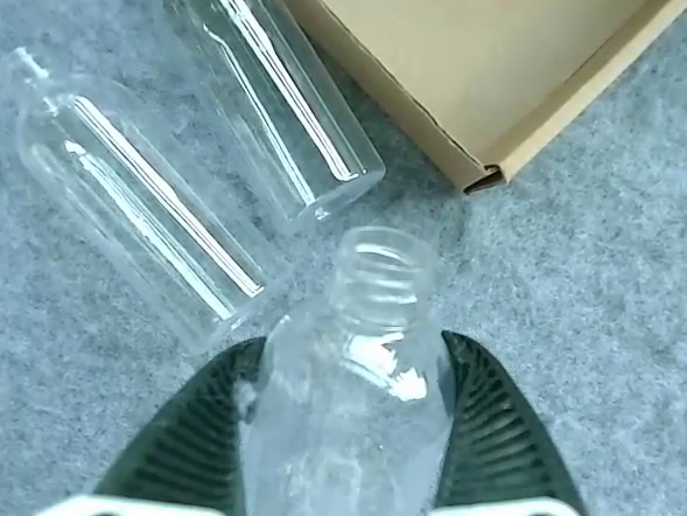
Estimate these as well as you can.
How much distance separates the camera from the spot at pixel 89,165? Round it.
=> about 19cm
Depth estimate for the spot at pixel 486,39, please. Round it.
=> about 20cm
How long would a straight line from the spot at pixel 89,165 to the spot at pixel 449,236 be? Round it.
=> about 13cm
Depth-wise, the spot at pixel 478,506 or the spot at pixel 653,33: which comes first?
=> the spot at pixel 478,506
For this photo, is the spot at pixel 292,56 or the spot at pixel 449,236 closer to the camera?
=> the spot at pixel 292,56
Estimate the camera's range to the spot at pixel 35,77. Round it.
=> about 19cm
